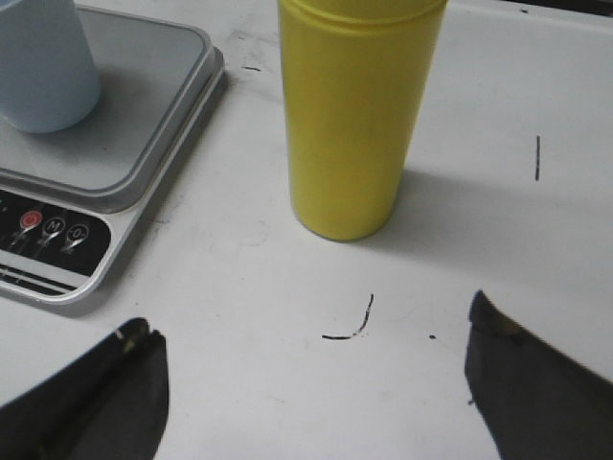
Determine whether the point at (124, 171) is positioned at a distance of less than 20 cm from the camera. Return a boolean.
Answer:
False
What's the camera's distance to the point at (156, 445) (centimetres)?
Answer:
12 cm
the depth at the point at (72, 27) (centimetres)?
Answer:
24 cm
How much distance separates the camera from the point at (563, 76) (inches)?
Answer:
14 in
